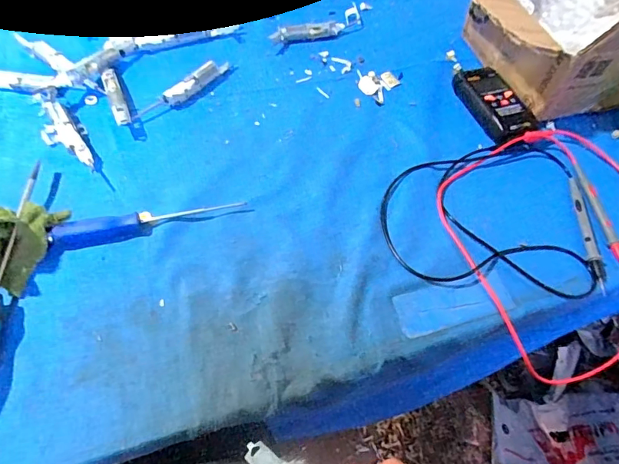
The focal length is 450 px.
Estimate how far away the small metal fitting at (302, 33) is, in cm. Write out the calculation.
Endpoints: (269, 36), (345, 27)
Actual span ≈ 10.5 cm
Span in the image = √((345 − 269)² + (36 − 27)²) = 77 px
Distance from the camera = focal length × actual span / span in the image = 450 × 10.5 / 77 = 61.4 cm
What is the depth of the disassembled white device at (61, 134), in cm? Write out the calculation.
Endpoints: (36, 94), (92, 170)
Actual span ≈ 10.1 cm
Span in the image = √((92 − 36)² + (170 − 94)²) = 94 px
Distance from the camera = focal length × actual span / span in the image = 450 × 10.1 / 94 = 48.4 cm
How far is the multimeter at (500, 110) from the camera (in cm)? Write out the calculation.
Endpoints: (460, 69), (517, 136)
Actual span ≈ 11.0 cm
Span in the image = √((517 − 460)² + (136 − 69)²) = 88 px
Distance from the camera = focal length × actual span / span in the image = 450 × 11.0 / 88 = 56.2 cm
